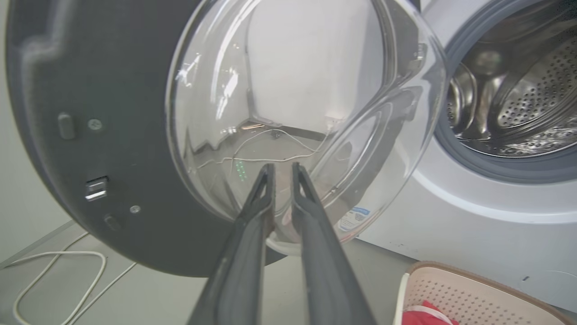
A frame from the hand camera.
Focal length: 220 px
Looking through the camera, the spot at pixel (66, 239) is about 69.6 centimeters away.
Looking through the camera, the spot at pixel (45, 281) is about 57.4 centimeters away.
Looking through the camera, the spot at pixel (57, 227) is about 67.1 centimeters away.
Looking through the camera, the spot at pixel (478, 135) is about 71.2 centimeters away.
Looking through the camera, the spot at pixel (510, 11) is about 30.2 centimeters away.
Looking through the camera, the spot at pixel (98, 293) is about 55.4 centimeters away.
